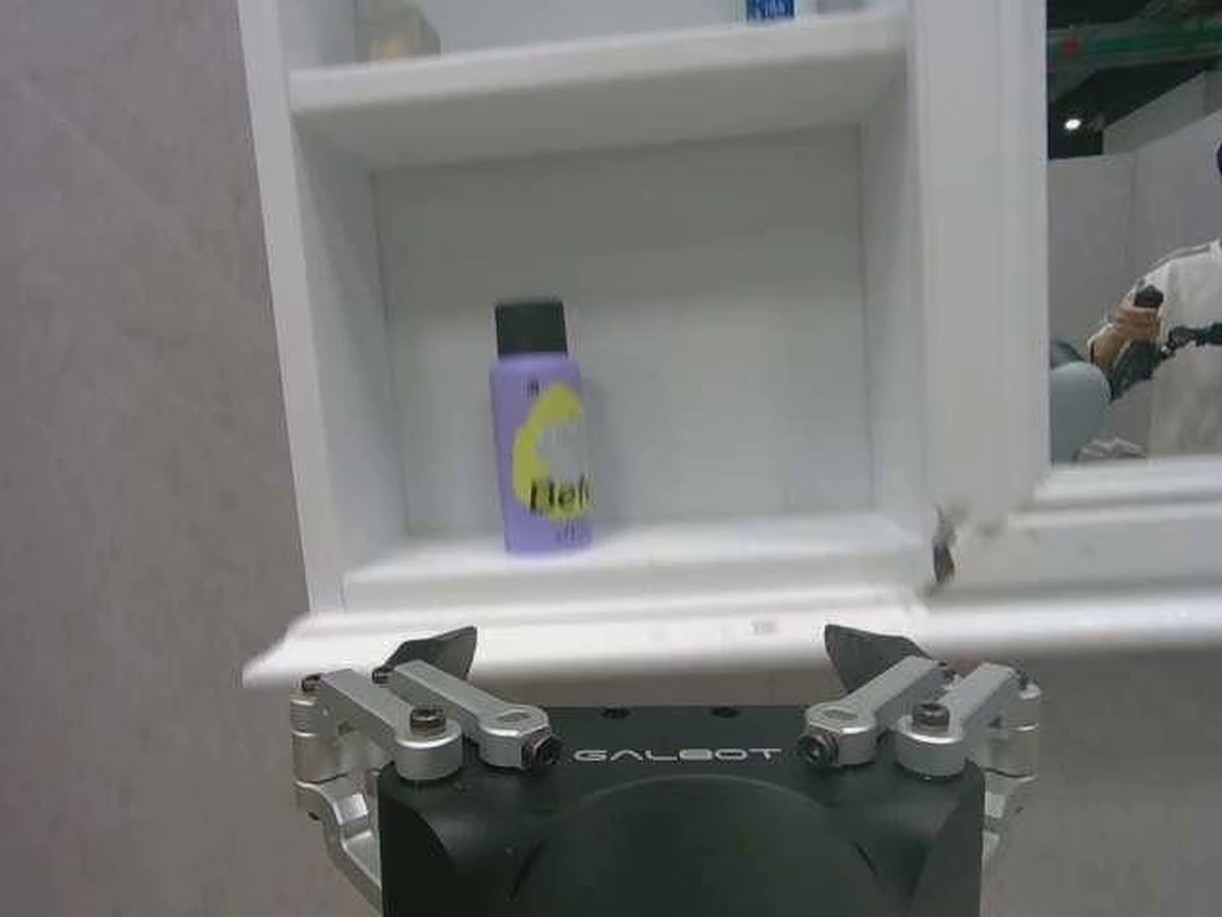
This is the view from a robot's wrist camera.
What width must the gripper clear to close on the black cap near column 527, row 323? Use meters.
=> I'd say 0.032 meters.
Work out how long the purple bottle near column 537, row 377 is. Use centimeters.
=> It's about 12.0 centimeters long.
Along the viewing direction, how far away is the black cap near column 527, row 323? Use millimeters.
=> It's about 355 millimeters away.
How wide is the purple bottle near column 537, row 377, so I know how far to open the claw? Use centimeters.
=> About 4.2 centimeters, judging by the image.
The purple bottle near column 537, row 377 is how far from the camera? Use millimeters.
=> Roughly 353 millimeters.
